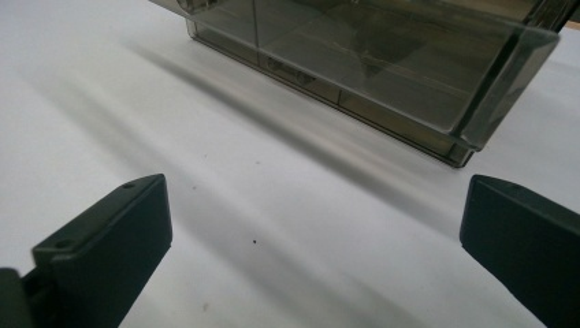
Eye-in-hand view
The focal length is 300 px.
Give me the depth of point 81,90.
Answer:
0.200 metres
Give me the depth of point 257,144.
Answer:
0.171 metres
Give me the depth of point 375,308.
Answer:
0.112 metres
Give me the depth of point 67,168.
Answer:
0.153 metres
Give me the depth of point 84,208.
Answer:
0.137 metres
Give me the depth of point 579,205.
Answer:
0.151 metres
